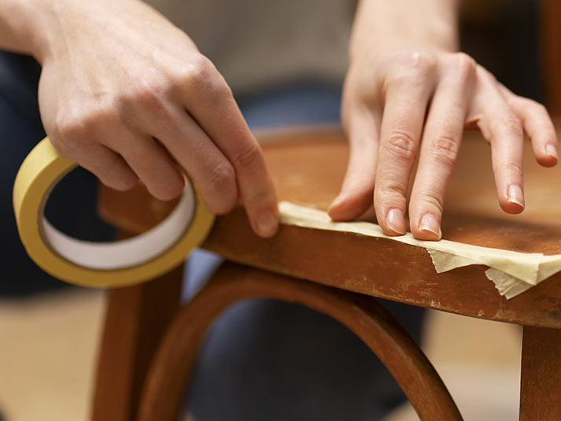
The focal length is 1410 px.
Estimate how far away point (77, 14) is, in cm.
70.0
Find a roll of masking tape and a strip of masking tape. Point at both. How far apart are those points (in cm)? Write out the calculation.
Roll of masking tape: pixel (100, 255), depth: about 75.6 cm
Strip of masking tape: pixel (496, 262), depth: about 64.0 cm
Difference in the image plane: about 20.8 cm
Depth difference = 75.6 - 64.0 = 11.6 cm
Straight-line distance = sqrt(difference in the image plane^2 + depth difference^2) = sqrt(20.8^2 + 11.6^2) = 23.8 cm
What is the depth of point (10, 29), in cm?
71.9
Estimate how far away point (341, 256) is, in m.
0.701
